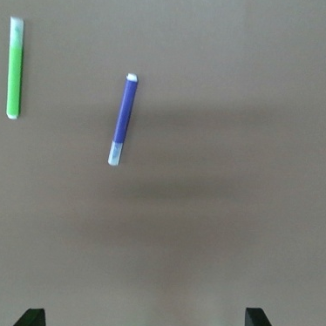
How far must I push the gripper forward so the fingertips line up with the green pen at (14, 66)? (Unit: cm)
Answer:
about 30.6 cm
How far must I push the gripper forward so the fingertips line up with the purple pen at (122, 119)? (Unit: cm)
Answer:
about 32.4 cm
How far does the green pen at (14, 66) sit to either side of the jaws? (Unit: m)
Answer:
0.195 m left
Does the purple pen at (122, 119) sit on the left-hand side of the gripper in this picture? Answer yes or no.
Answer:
yes
